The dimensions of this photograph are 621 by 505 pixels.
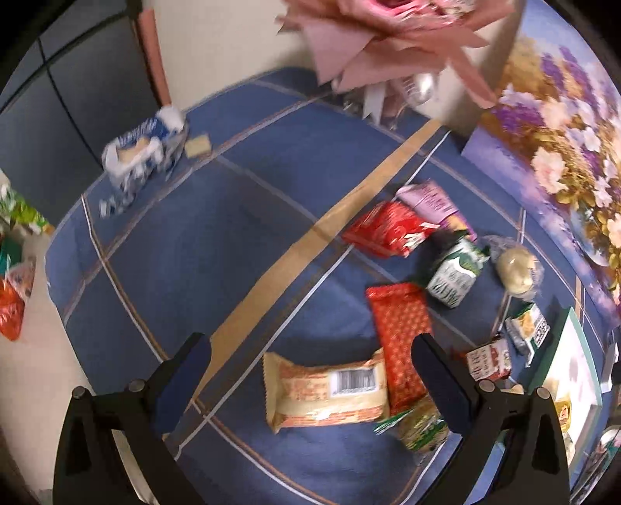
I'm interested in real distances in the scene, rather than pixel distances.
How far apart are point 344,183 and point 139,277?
0.27 m

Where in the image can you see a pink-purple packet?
(429, 198)

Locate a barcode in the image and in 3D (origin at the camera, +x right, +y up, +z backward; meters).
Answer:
(354, 380), at (0.034, -0.085, -0.160)

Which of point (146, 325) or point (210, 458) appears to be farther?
point (146, 325)

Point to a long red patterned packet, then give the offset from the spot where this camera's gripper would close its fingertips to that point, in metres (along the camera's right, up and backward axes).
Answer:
(401,338), offset (0.082, -0.029, -0.064)

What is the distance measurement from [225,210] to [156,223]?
9.3 cm

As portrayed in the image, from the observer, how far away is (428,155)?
317mm

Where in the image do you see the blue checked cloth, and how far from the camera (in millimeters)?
[217, 248], 234 millimeters

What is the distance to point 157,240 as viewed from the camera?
236 mm

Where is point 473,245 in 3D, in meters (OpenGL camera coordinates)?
(0.159, 0.020, -0.190)

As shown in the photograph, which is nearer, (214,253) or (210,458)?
(210,458)

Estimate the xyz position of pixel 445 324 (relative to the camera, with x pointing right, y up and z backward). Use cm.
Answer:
(13.8, -5.9, -20.8)

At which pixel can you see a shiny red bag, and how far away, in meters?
(381, 229), 0.197 meters

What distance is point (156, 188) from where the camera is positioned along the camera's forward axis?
0.886 feet

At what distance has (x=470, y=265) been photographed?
18.9 centimetres

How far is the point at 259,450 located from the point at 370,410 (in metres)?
0.10

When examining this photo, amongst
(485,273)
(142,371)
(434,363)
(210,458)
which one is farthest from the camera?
(485,273)

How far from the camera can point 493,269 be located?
23.7cm

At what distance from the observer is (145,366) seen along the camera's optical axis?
17.8cm

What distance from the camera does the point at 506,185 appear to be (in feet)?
0.96

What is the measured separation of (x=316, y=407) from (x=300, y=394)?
0.01 m

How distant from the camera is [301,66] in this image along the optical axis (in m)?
0.46

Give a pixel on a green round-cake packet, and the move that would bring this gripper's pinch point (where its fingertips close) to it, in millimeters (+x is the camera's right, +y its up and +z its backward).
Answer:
[421, 427], offset (89, -93, -11)
